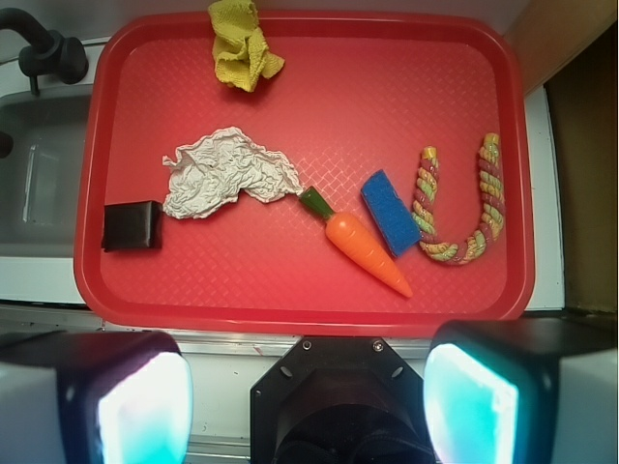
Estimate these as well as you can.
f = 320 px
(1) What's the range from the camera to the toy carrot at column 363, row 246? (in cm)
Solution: 27.7 cm
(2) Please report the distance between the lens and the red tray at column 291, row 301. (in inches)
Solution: 11.4 in
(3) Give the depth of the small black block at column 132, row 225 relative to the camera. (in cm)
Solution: 28.9 cm
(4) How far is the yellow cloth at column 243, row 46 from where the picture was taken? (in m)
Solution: 0.281 m
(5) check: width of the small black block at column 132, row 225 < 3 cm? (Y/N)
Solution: N
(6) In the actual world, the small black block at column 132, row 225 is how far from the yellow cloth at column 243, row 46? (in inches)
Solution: 7.5 in
